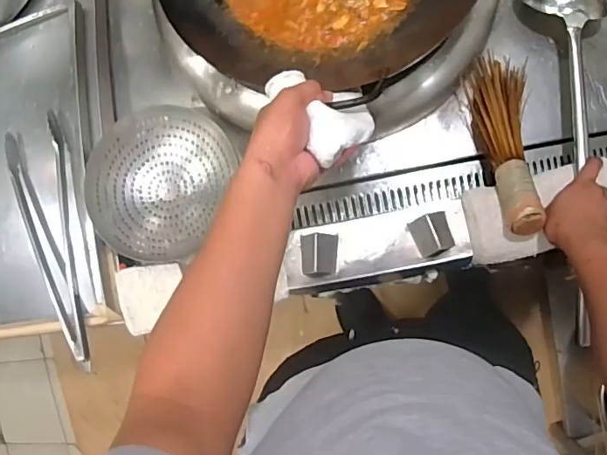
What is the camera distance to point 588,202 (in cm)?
62.6

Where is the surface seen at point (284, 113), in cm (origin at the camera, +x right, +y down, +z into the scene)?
(-2.0, -11.5, 53.6)

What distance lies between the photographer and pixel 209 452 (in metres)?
0.384

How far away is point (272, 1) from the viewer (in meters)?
0.699

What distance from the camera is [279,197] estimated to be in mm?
522

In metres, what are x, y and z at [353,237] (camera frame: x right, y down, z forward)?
(0.069, 0.014, 0.747)

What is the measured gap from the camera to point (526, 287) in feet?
4.947

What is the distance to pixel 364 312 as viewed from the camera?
4.790 feet

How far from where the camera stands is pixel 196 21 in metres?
0.664

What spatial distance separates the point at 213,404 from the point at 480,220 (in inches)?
18.14

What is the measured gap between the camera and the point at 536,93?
2.617 feet

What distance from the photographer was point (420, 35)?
2.194 ft

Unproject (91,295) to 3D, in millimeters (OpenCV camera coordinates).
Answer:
(-327, 107, 783)
